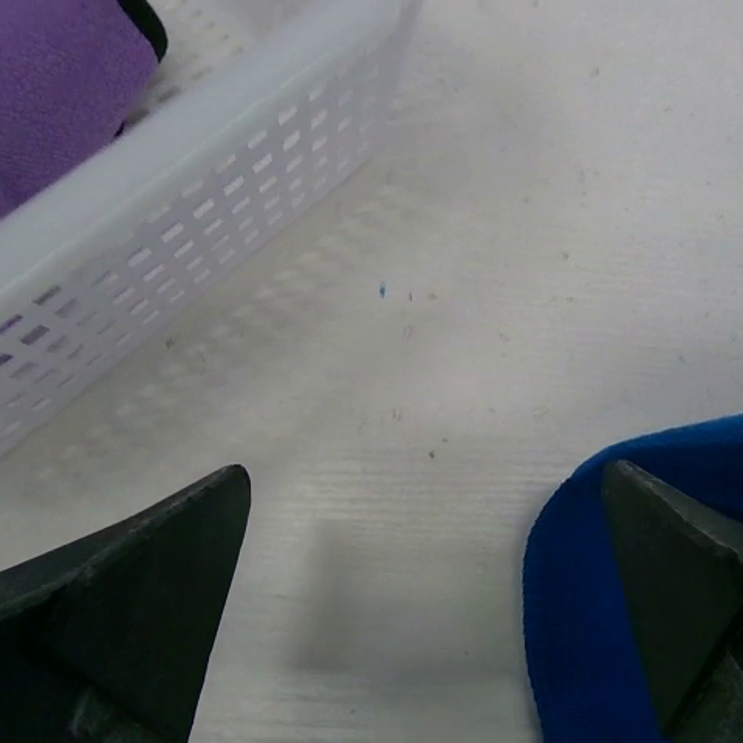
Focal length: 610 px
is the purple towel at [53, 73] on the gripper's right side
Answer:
no
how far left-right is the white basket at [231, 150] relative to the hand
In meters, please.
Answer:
The left/right displacement of the white basket at [231, 150] relative to the tool tip is 0.038 meters to the left.
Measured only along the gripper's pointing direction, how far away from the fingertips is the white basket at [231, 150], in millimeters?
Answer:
To be level with the white basket at [231, 150], the gripper must still advance 36 millimeters.
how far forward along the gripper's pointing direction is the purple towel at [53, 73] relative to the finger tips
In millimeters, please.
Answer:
Only counting the approach direction, the purple towel at [53, 73] is forward of the fingertip plane by 119 millimeters.
